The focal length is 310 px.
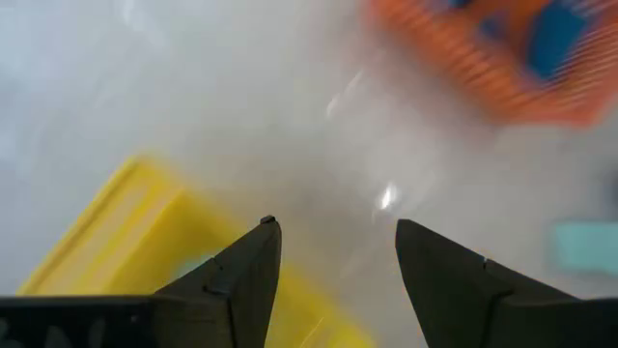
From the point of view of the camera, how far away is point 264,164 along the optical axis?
21.9cm

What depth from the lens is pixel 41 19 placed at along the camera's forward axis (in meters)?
0.215

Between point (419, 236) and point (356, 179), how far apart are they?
5.26 inches

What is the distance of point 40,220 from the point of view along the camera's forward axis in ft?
0.671

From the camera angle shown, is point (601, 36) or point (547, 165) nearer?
point (601, 36)

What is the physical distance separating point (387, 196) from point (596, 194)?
16.3 centimetres

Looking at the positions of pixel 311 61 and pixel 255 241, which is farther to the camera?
pixel 311 61

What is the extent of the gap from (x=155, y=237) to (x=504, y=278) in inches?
7.86

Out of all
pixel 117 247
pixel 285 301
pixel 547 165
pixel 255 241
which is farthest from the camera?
pixel 547 165

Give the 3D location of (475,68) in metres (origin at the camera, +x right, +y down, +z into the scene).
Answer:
(0.115, -0.076, 0.218)

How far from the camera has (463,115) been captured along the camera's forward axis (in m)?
0.233

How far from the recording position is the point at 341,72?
22.9 cm

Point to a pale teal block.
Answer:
(187, 267)

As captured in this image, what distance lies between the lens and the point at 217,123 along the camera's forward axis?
219 millimetres

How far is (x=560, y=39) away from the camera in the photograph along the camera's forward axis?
213 mm

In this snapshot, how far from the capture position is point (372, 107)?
0.228m

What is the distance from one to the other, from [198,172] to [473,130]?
202 mm

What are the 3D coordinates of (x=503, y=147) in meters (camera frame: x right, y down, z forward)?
(0.144, -0.022, 0.233)
